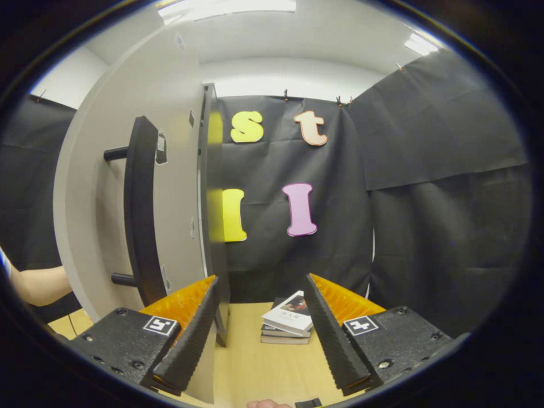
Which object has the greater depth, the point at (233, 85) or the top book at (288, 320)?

The point at (233, 85).

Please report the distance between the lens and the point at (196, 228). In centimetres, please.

38 centimetres.

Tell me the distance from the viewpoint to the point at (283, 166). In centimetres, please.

94 centimetres.

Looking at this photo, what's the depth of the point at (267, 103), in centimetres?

97 centimetres.

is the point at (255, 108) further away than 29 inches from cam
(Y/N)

Y.

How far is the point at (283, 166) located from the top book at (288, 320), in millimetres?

802 millimetres.

